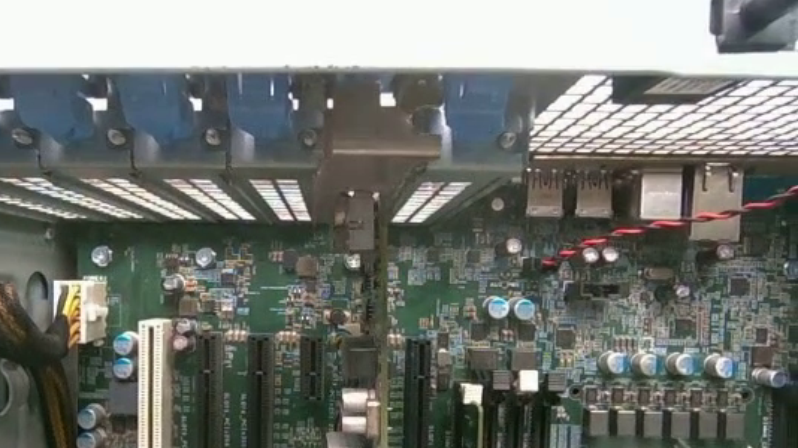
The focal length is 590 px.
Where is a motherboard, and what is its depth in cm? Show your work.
Pixel: (579, 400)
Endpoints: (80, 357), (770, 417)
Size in the image = sqrt((770 - 80)**2 + (417 - 357)**2) = 693 px
Real size ~ 27.4 cm
Depth = focal length * real size / size in the image = 590 * 27.4 / 693 = 23.3 cm
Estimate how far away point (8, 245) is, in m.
0.198
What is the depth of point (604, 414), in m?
0.225
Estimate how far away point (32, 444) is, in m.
0.216
